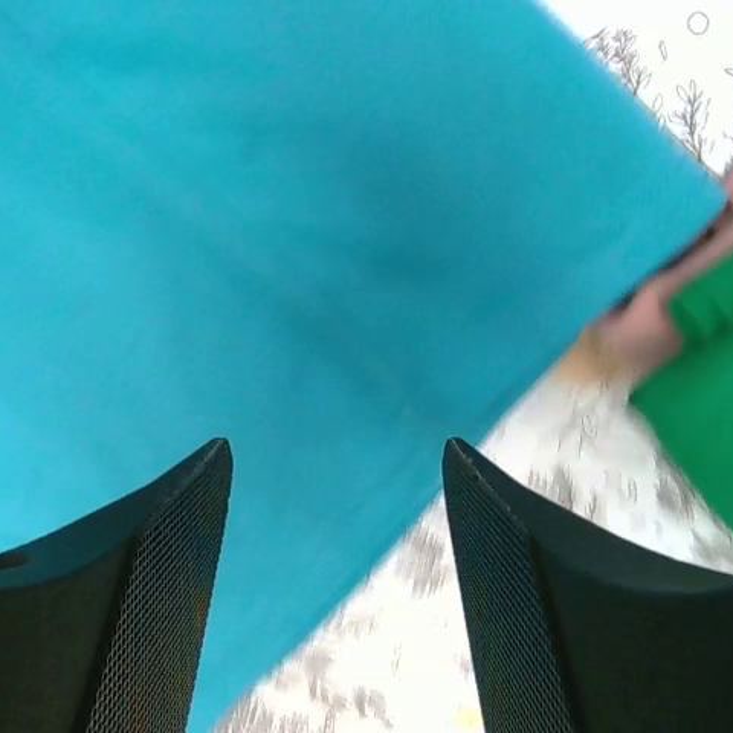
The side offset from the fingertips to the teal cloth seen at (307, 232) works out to 1.1 centimeters to the left.
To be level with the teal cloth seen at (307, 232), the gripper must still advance 8.9 centimeters.
